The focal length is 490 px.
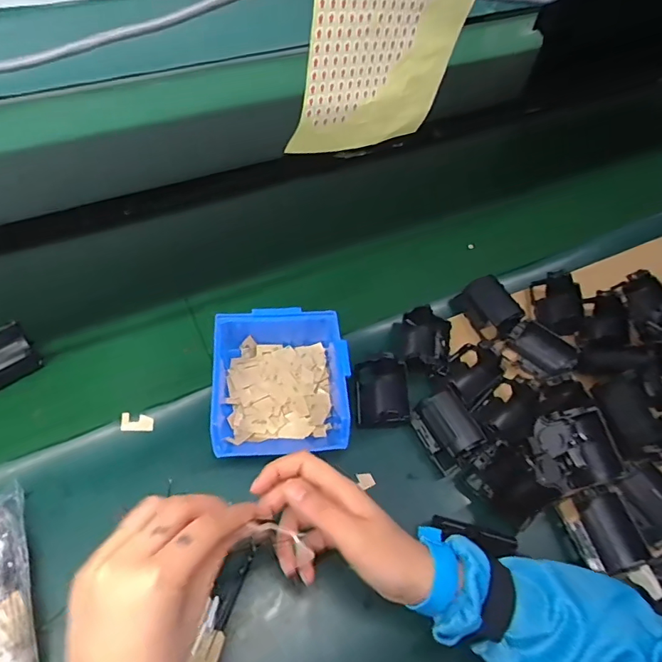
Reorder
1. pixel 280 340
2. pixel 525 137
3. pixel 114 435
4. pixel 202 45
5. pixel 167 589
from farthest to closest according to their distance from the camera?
pixel 202 45 > pixel 525 137 > pixel 280 340 > pixel 114 435 > pixel 167 589

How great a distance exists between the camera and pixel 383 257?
115.1 cm

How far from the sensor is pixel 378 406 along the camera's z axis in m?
0.498

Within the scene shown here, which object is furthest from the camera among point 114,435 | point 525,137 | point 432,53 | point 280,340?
point 525,137

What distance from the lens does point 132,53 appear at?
0.877m

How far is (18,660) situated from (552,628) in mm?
384

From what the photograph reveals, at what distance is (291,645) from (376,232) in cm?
88.2

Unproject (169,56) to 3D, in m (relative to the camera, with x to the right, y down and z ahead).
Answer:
(-0.293, -0.498, 0.885)

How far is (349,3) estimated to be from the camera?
26.5 centimetres

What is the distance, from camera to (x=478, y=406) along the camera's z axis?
523 mm

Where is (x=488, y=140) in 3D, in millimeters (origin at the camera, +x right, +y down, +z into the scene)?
(251, -303, 777)

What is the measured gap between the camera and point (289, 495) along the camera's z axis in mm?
341

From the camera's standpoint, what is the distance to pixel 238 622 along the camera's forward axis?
0.401 metres

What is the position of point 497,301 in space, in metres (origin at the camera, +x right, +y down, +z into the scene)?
(0.191, -0.034, 0.560)

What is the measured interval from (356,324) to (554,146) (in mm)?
723

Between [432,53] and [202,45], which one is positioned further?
[202,45]

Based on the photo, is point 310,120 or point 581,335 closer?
point 310,120

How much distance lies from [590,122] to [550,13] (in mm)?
282

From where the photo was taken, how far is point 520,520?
455 millimetres

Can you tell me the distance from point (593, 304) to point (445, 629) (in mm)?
411

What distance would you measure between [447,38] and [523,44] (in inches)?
32.75

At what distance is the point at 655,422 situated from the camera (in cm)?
48.7
